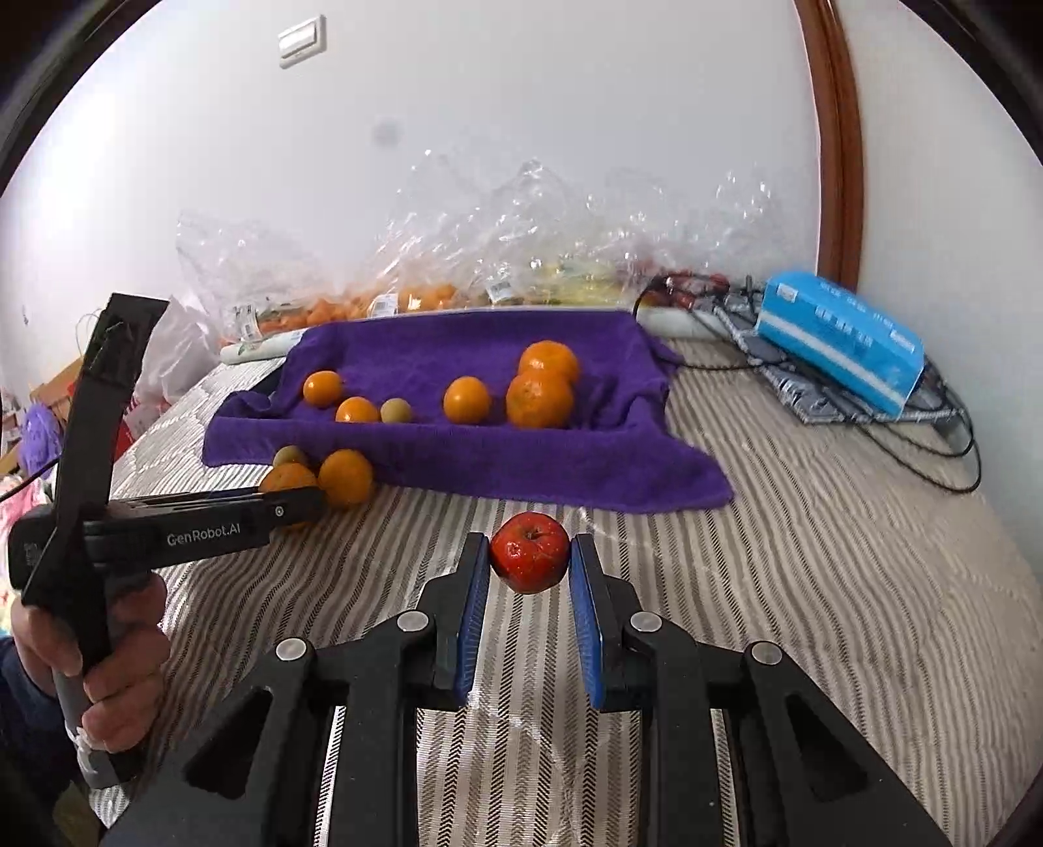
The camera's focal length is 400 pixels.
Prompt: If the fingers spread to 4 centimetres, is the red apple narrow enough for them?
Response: yes

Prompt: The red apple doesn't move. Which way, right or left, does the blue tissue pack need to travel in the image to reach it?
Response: left

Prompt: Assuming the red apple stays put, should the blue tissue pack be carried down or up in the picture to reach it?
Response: down

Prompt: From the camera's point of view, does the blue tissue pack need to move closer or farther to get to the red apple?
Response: closer

